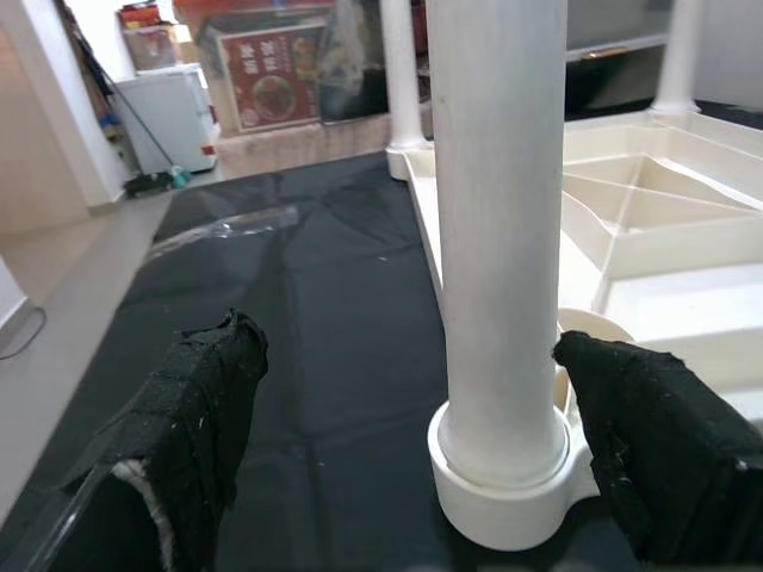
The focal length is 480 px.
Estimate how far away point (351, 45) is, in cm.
98.6
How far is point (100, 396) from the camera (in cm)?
30.3
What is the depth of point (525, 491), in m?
0.165
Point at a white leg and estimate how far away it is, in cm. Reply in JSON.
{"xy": [401, 66], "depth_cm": 57.2}
